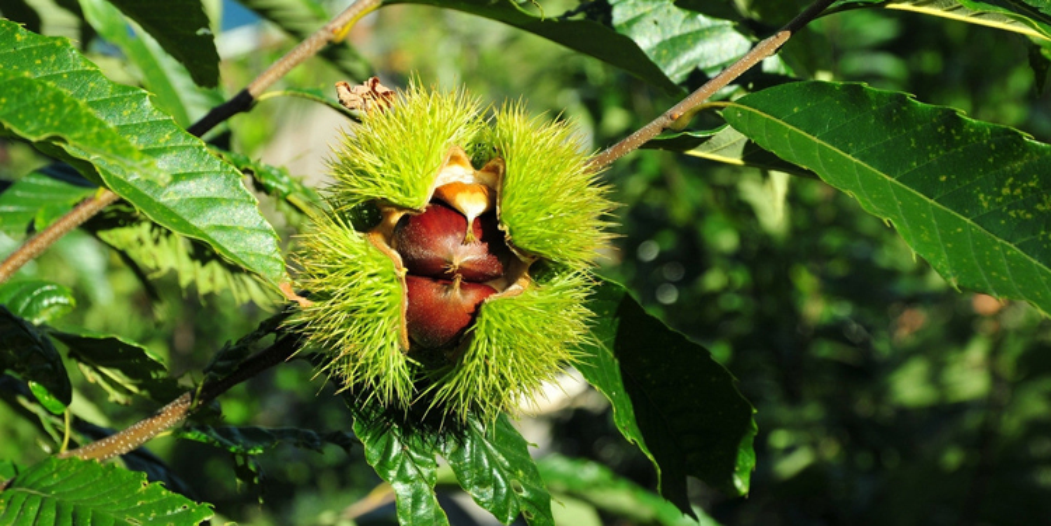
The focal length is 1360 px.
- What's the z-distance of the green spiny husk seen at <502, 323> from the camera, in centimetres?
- 35.7 centimetres
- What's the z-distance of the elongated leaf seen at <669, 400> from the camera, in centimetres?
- 40.3 centimetres
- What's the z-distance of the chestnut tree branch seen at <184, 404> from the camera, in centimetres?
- 39.0 centimetres
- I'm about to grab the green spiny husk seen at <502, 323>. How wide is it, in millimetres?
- 88 millimetres
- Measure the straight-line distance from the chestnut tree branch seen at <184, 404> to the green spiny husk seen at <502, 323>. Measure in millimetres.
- 101 millimetres
